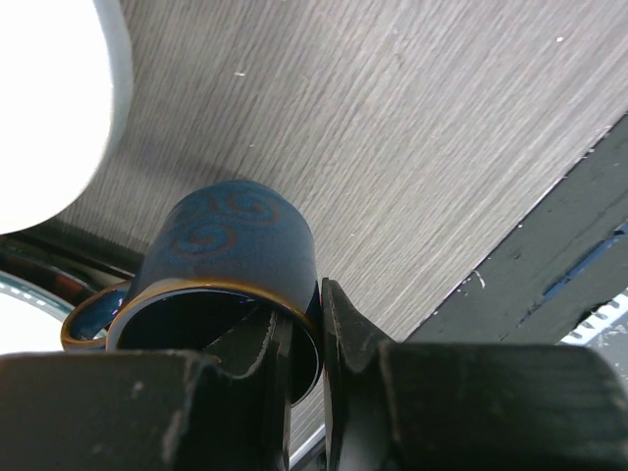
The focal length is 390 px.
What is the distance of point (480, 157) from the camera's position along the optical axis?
0.200 metres

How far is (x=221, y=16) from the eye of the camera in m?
0.156

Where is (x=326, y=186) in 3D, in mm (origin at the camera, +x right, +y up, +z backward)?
(6, 26, -202)

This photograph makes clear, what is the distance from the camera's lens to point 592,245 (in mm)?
237

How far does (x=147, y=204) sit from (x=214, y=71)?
7.7cm

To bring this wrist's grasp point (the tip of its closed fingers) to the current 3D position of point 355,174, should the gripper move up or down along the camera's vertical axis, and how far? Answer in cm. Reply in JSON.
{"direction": "up", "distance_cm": 5.1}

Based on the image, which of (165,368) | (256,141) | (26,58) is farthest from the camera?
(256,141)

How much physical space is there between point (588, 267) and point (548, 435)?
0.266 meters

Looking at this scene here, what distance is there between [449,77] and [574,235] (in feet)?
0.433

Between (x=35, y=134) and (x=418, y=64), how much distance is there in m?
0.150

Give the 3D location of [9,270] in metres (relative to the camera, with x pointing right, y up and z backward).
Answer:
(-0.134, -0.014, -0.167)

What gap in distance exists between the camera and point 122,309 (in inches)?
4.18

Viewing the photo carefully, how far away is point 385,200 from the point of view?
0.209 meters

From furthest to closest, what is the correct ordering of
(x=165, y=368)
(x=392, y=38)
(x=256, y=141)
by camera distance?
1. (x=256, y=141)
2. (x=392, y=38)
3. (x=165, y=368)

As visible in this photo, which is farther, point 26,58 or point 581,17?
point 581,17

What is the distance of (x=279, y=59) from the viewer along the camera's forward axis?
0.167 meters

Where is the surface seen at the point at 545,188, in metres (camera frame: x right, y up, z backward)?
(0.128, 0.027, -0.213)

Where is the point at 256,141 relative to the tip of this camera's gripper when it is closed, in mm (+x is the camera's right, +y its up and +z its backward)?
(-25, 64, -36)

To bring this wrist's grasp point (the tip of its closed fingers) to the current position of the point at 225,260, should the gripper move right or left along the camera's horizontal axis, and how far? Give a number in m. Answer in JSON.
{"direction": "left", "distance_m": 0.022}

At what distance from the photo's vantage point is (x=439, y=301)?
0.833 ft

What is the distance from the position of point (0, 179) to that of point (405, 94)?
161mm

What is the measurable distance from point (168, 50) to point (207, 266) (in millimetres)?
108

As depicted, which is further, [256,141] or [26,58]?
[256,141]

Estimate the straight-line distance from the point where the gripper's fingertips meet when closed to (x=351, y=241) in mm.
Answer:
78

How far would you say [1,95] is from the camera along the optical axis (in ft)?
0.351

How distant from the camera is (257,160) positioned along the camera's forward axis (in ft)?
0.627

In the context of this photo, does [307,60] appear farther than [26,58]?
Yes
